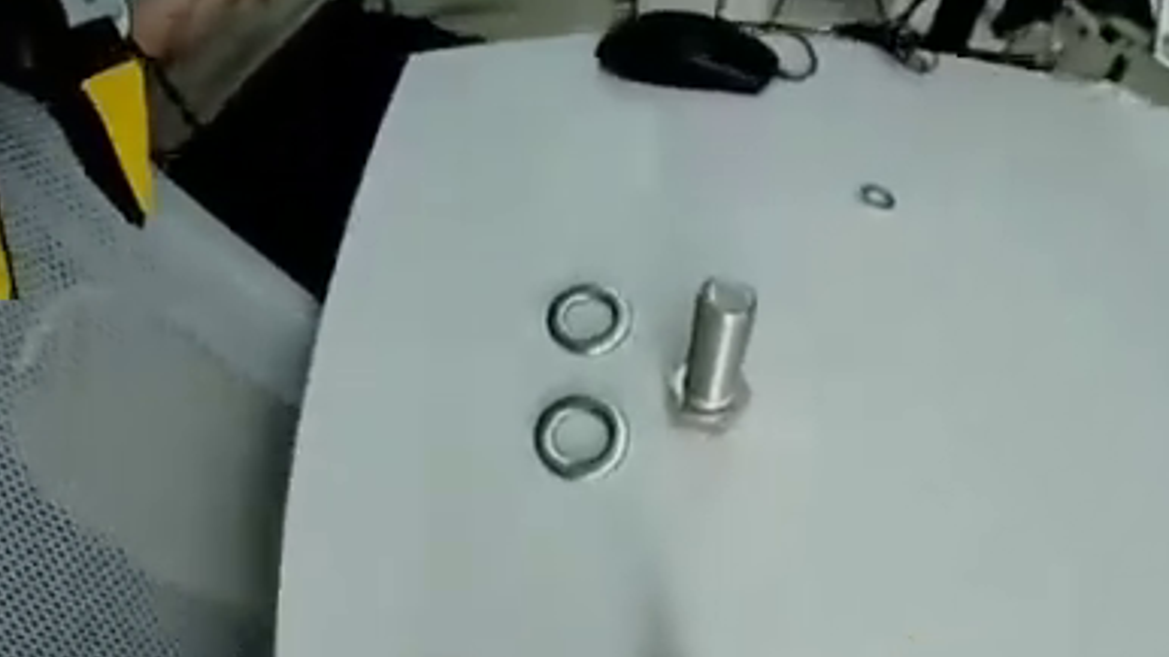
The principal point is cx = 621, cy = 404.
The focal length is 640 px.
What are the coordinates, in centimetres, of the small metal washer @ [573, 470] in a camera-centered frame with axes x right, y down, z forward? (-3.4, 2.7, 24.1)
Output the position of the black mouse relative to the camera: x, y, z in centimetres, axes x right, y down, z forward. (1.1, -20.9, 34.3)
